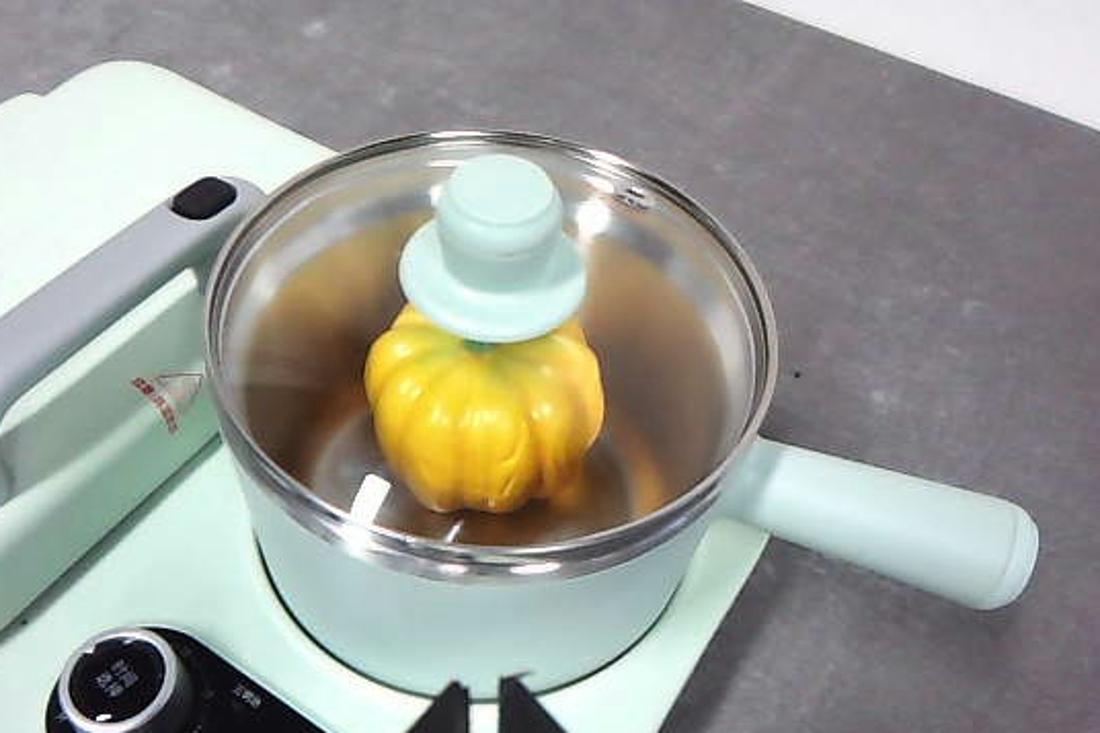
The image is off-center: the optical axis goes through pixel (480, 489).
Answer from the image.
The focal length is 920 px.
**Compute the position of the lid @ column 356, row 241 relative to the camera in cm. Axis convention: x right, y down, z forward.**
(-4.0, -8.0, 29.8)

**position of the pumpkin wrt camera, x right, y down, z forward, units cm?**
(0.3, -2.0, 28.8)

